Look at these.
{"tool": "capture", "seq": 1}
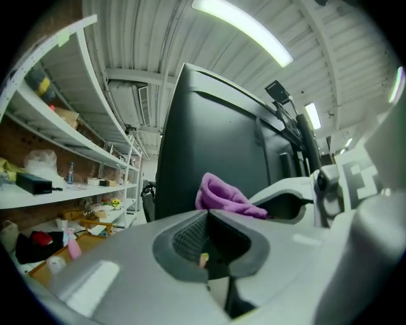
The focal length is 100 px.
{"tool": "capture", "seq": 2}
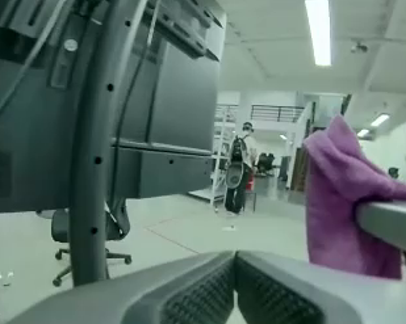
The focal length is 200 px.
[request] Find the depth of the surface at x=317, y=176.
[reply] 149 mm.
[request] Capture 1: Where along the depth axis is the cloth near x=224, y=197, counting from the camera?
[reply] 136 mm.
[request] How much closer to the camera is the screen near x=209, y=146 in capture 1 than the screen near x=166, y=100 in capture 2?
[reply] 262 mm.
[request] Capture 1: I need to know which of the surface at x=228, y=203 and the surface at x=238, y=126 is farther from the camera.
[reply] The surface at x=238, y=126.
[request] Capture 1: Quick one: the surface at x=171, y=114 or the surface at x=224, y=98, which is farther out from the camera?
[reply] The surface at x=224, y=98.
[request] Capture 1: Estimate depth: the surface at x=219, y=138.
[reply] 221 mm.
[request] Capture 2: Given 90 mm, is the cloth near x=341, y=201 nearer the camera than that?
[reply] No.
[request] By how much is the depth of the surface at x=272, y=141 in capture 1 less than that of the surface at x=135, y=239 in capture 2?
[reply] 1964 mm.
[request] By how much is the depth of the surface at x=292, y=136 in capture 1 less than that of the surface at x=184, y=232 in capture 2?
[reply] 2373 mm.
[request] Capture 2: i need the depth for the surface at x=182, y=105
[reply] 511 mm.
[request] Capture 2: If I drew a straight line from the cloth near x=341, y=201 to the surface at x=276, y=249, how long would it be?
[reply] 2503 mm.
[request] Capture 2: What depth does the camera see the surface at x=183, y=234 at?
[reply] 2585 mm.
